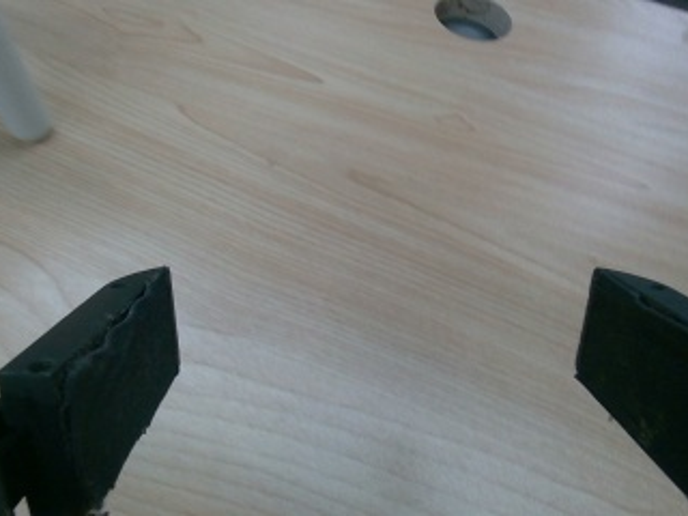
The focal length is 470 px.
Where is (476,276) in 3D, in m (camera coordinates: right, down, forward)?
(0.056, 0.008, 0.200)

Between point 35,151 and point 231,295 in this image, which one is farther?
point 35,151

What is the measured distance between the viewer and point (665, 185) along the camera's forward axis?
0.794 feet

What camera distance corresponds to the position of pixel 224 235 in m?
0.195

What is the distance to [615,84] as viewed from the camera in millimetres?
279

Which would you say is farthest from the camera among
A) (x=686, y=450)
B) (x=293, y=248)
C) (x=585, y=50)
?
(x=585, y=50)

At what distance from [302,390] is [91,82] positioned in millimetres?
186

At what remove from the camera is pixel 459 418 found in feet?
0.556

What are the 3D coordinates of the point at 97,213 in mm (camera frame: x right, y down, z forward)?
(-103, -18, 193)

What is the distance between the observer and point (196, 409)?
0.159 m

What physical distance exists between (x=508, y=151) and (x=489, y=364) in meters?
0.116

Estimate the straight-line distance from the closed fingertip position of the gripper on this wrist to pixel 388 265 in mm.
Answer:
86

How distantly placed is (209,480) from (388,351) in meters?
0.076

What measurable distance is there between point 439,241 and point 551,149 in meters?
0.091

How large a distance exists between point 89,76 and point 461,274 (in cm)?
20.6

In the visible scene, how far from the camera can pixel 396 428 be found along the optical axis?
6.47 inches

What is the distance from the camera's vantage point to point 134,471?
14.8 cm

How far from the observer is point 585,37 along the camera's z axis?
30.0cm

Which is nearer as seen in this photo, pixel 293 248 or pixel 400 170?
pixel 293 248

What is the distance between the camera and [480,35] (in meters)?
0.293

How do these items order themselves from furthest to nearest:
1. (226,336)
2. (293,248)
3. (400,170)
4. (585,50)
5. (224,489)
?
(585,50), (400,170), (293,248), (226,336), (224,489)

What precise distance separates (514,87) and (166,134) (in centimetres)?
19.1

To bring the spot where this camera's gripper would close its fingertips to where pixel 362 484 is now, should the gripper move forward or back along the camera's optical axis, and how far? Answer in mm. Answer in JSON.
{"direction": "forward", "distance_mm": 41}

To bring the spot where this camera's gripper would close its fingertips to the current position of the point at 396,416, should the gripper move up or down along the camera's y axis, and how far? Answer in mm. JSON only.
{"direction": "down", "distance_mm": 50}

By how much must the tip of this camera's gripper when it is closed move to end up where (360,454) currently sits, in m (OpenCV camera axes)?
(-0.002, 0.060, 0.046)

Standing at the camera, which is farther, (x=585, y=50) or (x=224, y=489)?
(x=585, y=50)

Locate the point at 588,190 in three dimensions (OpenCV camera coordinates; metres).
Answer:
(0.121, -0.034, 0.234)
